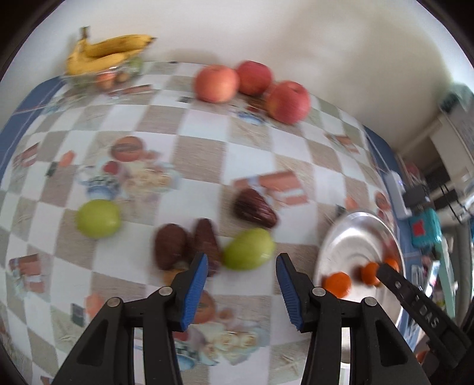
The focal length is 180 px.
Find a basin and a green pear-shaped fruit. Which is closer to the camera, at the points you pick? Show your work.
Basin: at (350, 237), depth ≈ 23.8 cm
Green pear-shaped fruit: at (249, 249), depth ≈ 16.3 cm
Compare the depths: 16.3 < 23.8
Closer to the camera: green pear-shaped fruit
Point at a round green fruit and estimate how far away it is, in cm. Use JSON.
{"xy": [98, 218], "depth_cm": 13.3}
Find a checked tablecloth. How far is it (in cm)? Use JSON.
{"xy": [193, 154], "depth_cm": 21.7}
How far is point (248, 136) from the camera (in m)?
0.25
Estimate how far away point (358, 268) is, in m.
0.23
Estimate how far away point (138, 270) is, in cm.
15.6
